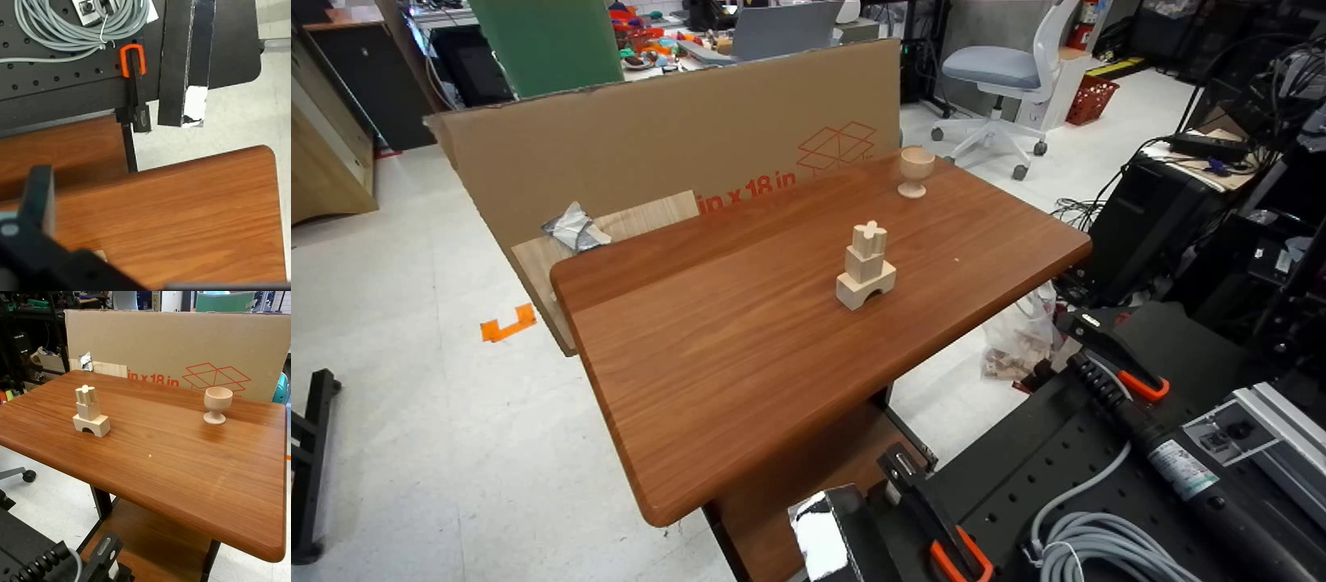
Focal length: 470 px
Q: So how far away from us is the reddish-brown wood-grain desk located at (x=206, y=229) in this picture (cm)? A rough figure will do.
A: Maybe 63 cm.
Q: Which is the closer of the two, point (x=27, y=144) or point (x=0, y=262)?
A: Going with point (x=0, y=262).
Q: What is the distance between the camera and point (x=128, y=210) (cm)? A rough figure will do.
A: Around 60 cm.
